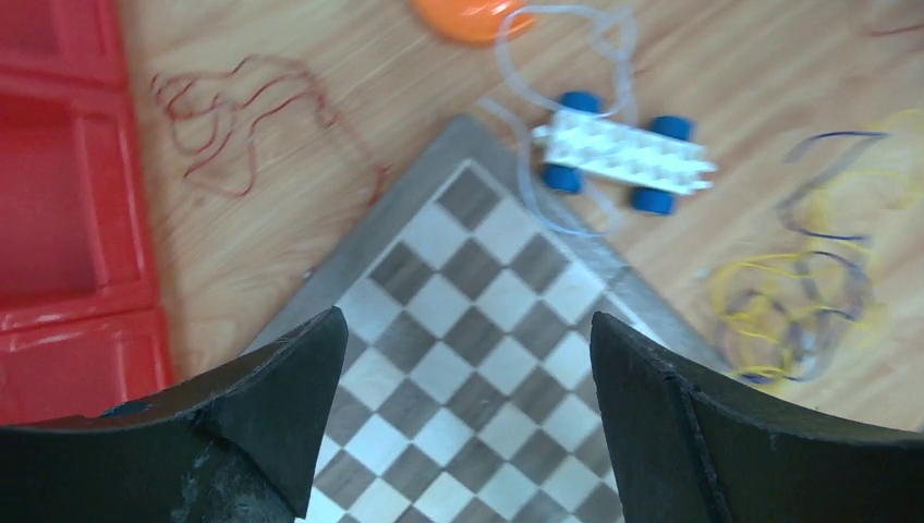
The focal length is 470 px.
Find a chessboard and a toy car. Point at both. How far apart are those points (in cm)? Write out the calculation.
Chessboard: pixel (481, 274), depth ≈ 29.4 cm
Toy car: pixel (625, 153), depth ≈ 29.2 cm
Offset across the image ≈ 11.7 cm
Depth offset = 29.4 - 29.2 = 0.2 cm
Distance = √(offset across the image² + depth offset²) = √(11.7² + 0.2²) = 11.7 cm
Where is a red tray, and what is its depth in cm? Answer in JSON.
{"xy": [67, 196], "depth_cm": 28.4}
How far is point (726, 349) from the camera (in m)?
0.34
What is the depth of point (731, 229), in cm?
33.4
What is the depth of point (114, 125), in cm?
25.5
